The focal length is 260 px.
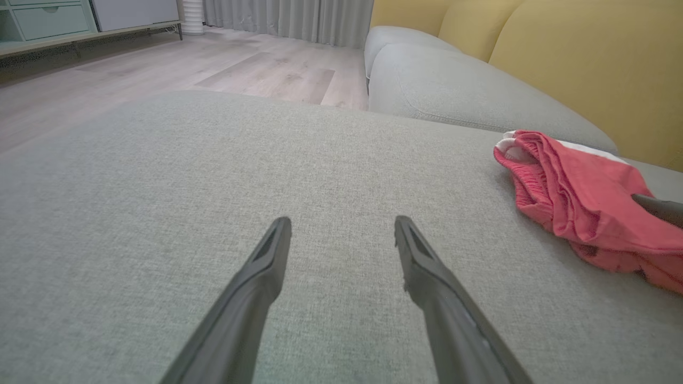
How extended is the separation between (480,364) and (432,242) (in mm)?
130

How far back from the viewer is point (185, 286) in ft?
0.46

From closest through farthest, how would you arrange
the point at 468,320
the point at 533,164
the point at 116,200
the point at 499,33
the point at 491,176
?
1. the point at 468,320
2. the point at 116,200
3. the point at 533,164
4. the point at 491,176
5. the point at 499,33

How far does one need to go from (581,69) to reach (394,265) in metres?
1.06

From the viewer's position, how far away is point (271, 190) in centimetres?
20.2

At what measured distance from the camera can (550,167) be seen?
196 mm

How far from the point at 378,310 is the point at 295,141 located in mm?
188

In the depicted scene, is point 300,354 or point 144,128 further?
point 144,128

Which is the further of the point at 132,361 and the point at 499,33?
the point at 499,33

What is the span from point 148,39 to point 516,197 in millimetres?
3076

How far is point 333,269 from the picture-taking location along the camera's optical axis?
15.6 centimetres

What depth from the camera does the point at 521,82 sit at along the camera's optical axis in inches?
35.49

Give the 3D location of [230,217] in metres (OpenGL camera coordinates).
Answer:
(-0.075, -0.009, -0.176)

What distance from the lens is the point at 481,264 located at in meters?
0.17

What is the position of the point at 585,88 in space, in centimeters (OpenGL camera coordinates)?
(74.4, 35.4, -75.9)

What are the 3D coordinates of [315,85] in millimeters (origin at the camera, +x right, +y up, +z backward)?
(-176, 802, -1749)

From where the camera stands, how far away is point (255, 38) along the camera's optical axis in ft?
9.36

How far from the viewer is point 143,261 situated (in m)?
0.15

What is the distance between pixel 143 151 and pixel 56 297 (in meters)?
0.14

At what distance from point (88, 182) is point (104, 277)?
0.10 metres

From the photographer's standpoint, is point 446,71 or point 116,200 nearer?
point 116,200

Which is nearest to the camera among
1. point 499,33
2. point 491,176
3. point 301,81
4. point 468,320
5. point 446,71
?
point 468,320

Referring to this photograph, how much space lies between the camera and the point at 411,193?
0.714 feet
